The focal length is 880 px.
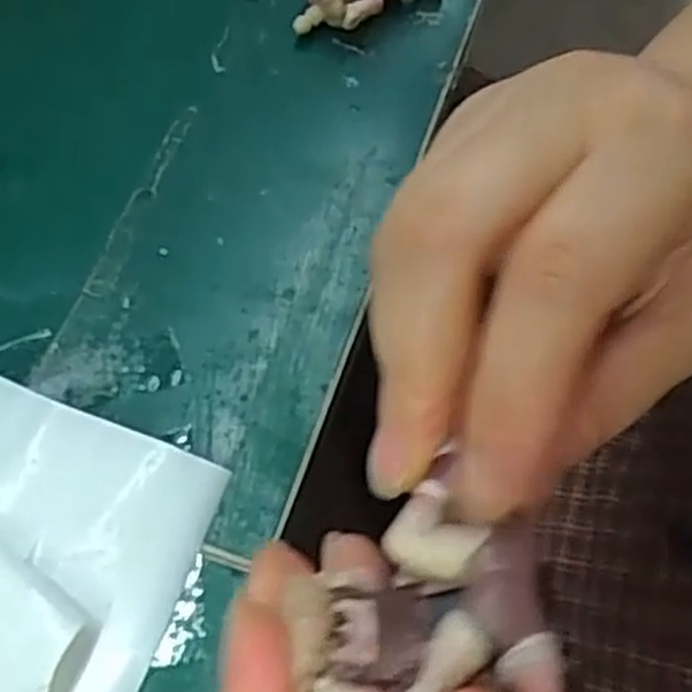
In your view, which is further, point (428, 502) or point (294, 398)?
point (294, 398)

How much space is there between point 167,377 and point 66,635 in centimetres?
7.8

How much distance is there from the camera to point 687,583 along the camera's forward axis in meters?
0.307

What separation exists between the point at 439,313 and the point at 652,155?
0.154 feet

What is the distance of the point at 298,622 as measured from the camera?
0.513 feet

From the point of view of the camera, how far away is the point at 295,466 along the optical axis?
0.892 feet

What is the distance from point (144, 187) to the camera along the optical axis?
1.026 feet

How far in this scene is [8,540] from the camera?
0.852 ft

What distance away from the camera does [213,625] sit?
25.6cm

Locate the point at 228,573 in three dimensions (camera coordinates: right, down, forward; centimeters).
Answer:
(-3.2, 6.2, 26.0)

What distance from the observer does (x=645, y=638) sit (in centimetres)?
31.0

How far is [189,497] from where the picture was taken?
264mm

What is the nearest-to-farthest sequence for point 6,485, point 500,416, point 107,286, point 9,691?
1. point 500,416
2. point 9,691
3. point 6,485
4. point 107,286

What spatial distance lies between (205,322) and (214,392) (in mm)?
24

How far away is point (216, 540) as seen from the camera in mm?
265

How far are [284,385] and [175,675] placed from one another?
0.085 m

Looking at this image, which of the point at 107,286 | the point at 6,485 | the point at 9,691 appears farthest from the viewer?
the point at 107,286

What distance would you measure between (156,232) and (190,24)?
98 millimetres

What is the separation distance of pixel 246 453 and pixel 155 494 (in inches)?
1.12

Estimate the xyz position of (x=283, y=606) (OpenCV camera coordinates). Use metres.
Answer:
(-0.010, 0.044, 0.160)

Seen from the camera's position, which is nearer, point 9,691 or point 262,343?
point 9,691

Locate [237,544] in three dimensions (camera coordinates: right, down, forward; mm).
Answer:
(-30, 55, 264)
